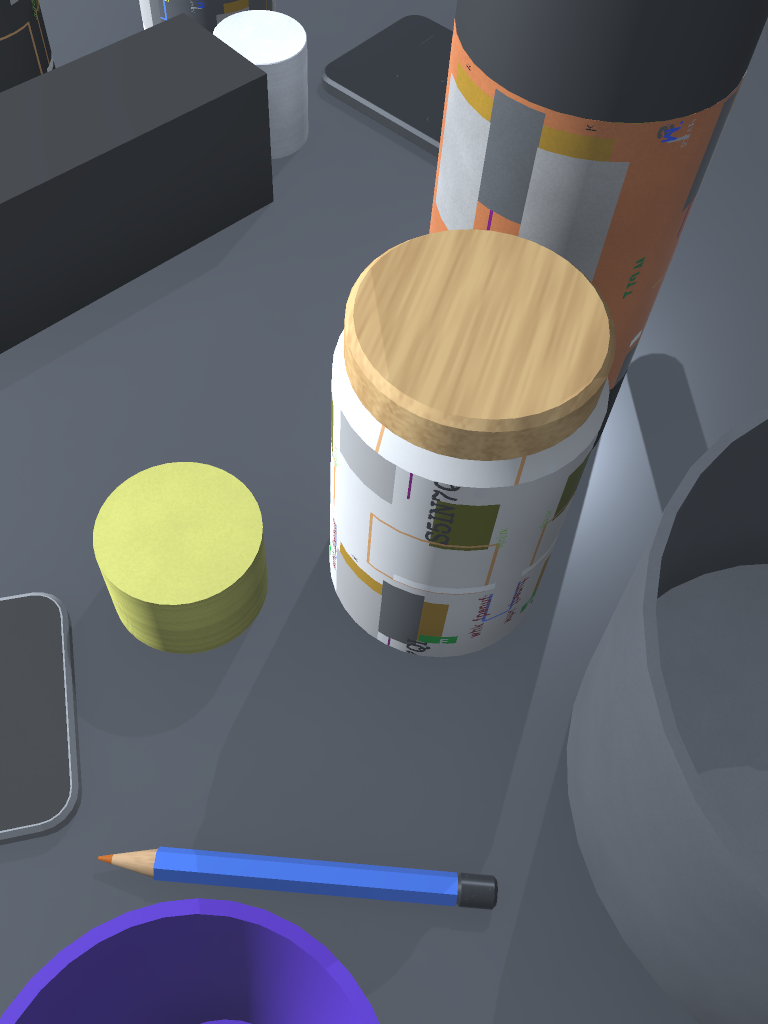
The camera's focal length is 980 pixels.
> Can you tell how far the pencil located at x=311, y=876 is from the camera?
27.1cm
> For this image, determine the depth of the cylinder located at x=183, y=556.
29.4cm
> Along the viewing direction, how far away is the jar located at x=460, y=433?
21.8cm
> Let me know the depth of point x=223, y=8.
44.7cm
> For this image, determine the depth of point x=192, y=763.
29.5cm
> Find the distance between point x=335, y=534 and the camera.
29.5cm
